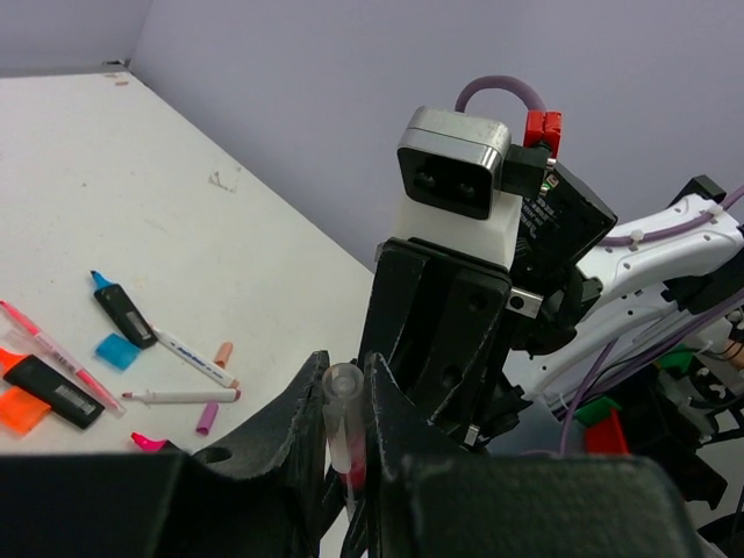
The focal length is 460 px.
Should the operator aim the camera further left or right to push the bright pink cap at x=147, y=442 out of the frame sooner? Right
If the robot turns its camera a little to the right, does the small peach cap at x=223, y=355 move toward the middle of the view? No
